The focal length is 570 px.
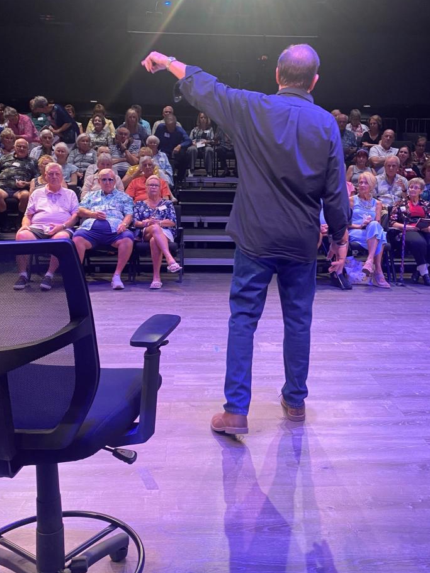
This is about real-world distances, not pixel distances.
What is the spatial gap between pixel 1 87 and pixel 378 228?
10268 mm

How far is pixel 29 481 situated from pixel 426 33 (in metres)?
13.0

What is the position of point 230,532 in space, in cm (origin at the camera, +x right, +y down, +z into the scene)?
(5, 77, 181)

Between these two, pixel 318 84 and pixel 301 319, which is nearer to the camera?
pixel 301 319

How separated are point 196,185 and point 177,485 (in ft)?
22.0

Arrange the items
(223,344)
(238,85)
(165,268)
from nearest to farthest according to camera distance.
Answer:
1. (223,344)
2. (165,268)
3. (238,85)

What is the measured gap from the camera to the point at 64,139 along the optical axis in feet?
26.2

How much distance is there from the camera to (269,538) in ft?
5.83

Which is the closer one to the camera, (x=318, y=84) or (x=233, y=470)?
(x=233, y=470)

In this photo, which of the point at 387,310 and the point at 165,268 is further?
the point at 165,268

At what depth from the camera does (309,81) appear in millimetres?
2261

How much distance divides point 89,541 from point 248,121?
1.55 meters

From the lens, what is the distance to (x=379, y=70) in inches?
498

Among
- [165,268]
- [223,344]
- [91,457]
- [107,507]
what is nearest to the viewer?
[107,507]

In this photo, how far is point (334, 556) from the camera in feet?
5.58

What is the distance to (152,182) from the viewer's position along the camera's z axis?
5659 millimetres

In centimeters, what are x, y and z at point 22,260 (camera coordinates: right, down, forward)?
(-40, -5, 120)

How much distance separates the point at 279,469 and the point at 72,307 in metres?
1.27

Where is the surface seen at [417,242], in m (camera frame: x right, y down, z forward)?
(2.09, -0.45, 5.78)

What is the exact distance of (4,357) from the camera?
1.23 meters

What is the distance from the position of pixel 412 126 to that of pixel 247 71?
12.5 ft

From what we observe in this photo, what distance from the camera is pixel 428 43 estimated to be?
12.3 meters

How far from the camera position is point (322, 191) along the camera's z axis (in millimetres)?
2273
